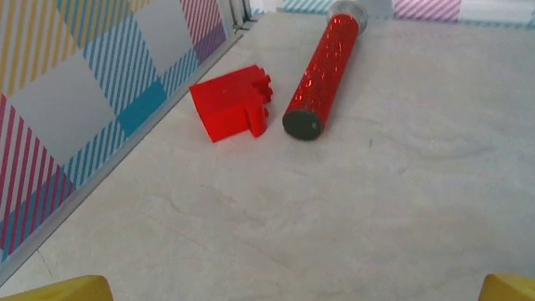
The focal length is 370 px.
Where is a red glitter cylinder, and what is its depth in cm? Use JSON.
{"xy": [308, 110], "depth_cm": 32.1}
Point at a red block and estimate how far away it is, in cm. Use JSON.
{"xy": [229, 101], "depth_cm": 34.8}
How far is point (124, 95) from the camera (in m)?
0.436
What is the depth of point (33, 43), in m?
0.326
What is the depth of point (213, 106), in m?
0.347
